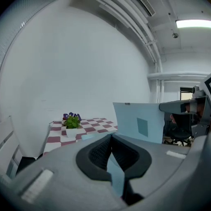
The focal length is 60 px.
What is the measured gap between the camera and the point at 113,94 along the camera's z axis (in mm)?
945

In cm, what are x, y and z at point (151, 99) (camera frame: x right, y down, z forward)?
(175.1, -25.1, 200.8)

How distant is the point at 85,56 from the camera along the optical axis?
2.062 ft

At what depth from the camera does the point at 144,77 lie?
158.2 cm

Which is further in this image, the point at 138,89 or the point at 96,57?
the point at 138,89

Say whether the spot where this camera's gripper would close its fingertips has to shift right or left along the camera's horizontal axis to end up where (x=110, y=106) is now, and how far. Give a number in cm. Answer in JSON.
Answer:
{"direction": "right", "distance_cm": 5.4}

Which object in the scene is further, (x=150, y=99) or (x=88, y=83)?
(x=150, y=99)

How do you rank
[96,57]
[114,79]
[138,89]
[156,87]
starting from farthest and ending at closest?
1. [156,87]
2. [138,89]
3. [114,79]
4. [96,57]

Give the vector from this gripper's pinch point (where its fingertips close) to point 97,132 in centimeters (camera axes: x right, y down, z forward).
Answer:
(-8.0, 14.9, 33.8)

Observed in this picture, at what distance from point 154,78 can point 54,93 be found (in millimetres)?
2569

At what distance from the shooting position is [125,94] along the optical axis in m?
1.121

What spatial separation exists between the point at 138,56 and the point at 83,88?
179.4 cm

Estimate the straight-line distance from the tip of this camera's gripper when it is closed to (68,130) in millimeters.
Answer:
331

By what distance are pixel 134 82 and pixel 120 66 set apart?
19.74 inches

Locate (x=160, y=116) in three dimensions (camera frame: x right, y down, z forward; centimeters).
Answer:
(16.8, 3.5, 14.6)

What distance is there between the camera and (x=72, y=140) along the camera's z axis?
31.7cm

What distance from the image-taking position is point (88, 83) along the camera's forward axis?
71.1 cm

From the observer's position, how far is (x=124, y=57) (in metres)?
1.008

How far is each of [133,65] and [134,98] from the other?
0.790m

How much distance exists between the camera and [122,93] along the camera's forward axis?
1.064 metres

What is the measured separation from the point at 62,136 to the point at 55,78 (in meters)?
0.551

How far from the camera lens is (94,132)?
1.441ft

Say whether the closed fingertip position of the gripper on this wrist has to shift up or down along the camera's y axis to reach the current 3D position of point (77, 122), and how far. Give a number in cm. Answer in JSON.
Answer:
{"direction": "down", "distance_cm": 4.6}

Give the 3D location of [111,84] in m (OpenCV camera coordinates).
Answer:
(0.087, -0.314, 0.902)

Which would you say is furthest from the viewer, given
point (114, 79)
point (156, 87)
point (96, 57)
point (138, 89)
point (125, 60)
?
point (156, 87)

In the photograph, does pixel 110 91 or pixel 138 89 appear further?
pixel 138 89

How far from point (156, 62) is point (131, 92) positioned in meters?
1.831
